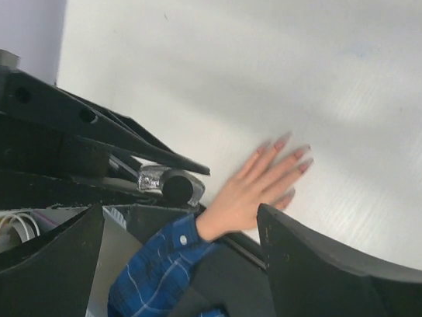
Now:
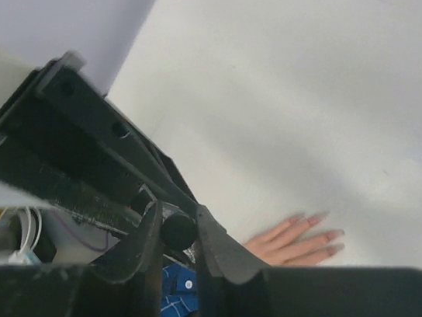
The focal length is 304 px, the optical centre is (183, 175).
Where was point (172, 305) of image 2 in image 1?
[176, 263]
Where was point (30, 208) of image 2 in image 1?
[22, 217]
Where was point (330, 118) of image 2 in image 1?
[270, 38]
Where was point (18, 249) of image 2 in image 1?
hidden
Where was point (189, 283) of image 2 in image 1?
[183, 237]
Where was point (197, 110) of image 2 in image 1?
[144, 71]
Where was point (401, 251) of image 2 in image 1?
[364, 148]
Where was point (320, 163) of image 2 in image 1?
[272, 87]
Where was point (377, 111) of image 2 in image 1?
[311, 17]
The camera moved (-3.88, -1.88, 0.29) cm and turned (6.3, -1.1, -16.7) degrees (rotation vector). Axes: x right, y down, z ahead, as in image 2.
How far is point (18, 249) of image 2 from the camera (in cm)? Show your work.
Match in image 1: hidden, so can't triangulate
Depth by eye ≈ 91.8 cm
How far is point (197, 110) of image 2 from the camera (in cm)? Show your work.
Match in image 1: (144, 71)
Lens distortion: small
With the camera's turn undone = (144, 71) rotated by (-6.3, 1.1, 16.7) degrees = (177, 101)
Disparity in x = 177 − 197 = -20 px
Pixels from centre = 177 − 183 = -6 px
Depth = (focal length × move right − pixels from centre × move ahead) ÷ disparity = (304 × (-3.88) − (-6) × 0.29) ÷ (-20) = (-1179.52 − (-1.74)) ÷ (-20) = -1177.78 ÷ (-20) = 58.9 cm
